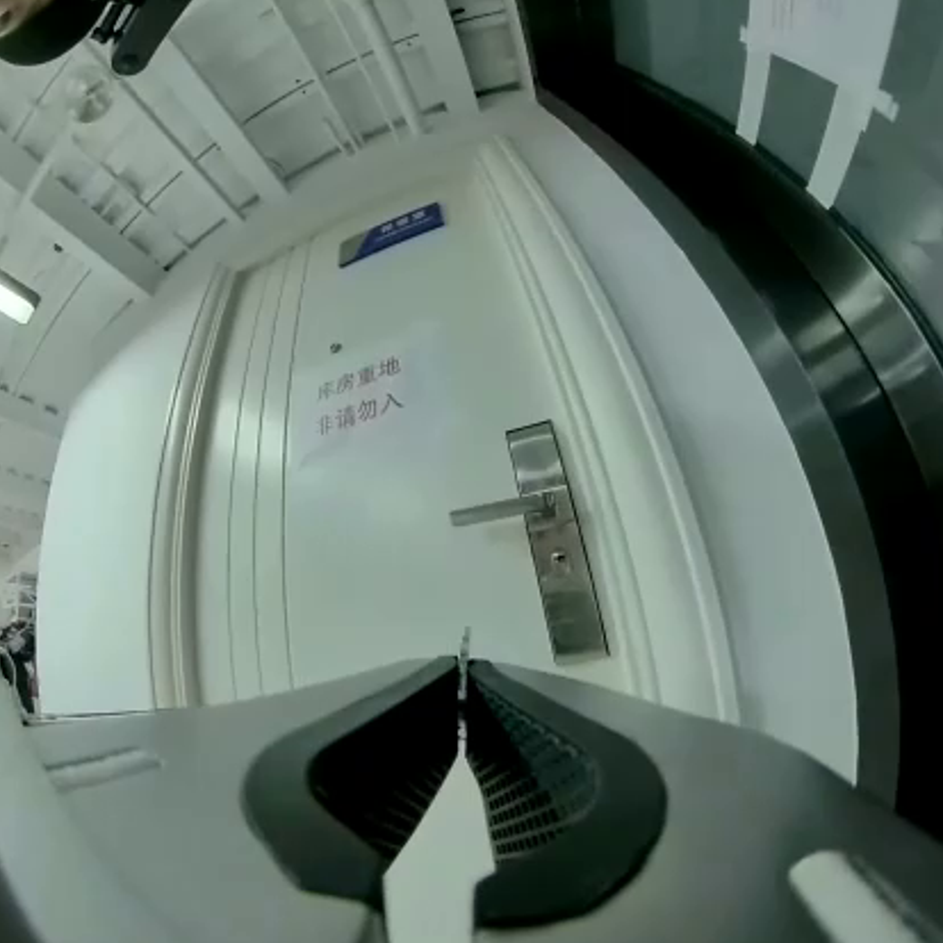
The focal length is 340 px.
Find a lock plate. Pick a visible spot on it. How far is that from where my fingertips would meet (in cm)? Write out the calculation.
Where the fingertips would meet: pixel (458, 653), depth ~ 10.7 cm
Lock plate: pixel (556, 545), depth ~ 44.5 cm
Ahead = object depth - fingertip depth = 44.5 - 10.7 = 33.8 cm
Right of the fingertips ~ 10.9 cm
Down from the fingertips ~ 1.8 cm
Distance = sqrt(ahead**2 + right**2 + down**2) = sqrt(33.8**2 + 10.9**2 + 1.8**2) = 35.6 cm
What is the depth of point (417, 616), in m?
0.485
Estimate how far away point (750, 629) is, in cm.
33.0
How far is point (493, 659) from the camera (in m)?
0.440
